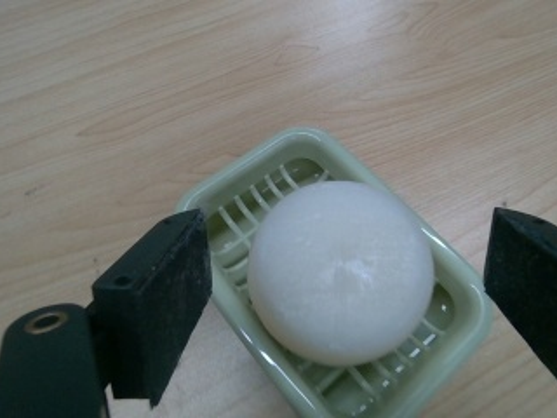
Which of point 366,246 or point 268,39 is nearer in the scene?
point 366,246

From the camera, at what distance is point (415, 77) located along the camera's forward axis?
0.232 meters

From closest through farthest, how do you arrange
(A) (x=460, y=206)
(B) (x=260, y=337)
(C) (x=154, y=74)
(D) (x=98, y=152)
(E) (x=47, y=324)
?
(E) (x=47, y=324) < (B) (x=260, y=337) < (A) (x=460, y=206) < (D) (x=98, y=152) < (C) (x=154, y=74)

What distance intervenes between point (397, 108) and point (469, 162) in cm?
5.2

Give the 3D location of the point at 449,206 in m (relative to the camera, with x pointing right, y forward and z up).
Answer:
(0.089, 0.189, 0.001)

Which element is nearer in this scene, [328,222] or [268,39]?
[328,222]

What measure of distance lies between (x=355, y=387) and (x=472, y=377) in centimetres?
5.5

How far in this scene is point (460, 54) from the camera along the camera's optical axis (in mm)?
239

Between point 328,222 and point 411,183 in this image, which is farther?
point 411,183

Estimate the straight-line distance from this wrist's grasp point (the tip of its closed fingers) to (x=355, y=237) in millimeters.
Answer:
8

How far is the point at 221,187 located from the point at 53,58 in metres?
0.173

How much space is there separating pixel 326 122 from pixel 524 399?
165 millimetres

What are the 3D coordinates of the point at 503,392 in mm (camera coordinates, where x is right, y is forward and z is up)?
(94, 149, -76)

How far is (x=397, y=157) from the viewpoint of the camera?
0.674 ft

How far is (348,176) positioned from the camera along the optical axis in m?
0.172

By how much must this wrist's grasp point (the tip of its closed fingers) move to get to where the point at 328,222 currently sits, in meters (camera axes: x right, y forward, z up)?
(-0.002, 0.009, 0.003)

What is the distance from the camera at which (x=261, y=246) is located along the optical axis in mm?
124

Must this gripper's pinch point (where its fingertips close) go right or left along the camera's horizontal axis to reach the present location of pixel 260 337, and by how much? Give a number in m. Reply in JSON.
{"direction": "left", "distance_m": 0.025}

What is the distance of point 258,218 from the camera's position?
0.583ft

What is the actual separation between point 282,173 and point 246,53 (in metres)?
0.111

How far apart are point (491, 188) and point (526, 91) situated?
0.080 meters

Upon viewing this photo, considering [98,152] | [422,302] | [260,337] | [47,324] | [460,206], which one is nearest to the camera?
[47,324]

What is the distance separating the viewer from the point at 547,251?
70 millimetres

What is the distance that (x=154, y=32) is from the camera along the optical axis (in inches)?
10.35

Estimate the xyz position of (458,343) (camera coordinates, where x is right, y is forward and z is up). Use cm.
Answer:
(6.5, 13.1, -4.9)

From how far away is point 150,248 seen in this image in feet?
0.255

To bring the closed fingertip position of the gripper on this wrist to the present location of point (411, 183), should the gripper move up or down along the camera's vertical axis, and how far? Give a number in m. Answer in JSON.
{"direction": "up", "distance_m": 0.021}
